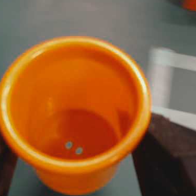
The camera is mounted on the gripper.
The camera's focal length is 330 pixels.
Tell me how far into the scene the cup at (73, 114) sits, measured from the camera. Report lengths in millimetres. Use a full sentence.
The cup at (73, 114) has a depth from the camera of 158 millimetres.
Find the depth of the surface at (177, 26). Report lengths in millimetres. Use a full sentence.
The surface at (177, 26) lies at roughly 231 millimetres from the camera.
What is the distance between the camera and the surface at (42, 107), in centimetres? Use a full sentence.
The range from the camera to the surface at (42, 107) is 14.8 centimetres.
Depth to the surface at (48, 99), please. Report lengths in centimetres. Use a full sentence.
The range from the camera to the surface at (48, 99) is 14.8 centimetres.
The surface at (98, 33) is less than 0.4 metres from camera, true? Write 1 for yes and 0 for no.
1
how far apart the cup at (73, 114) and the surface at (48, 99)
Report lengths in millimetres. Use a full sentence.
The cup at (73, 114) and the surface at (48, 99) sit about 16 millimetres from each other.
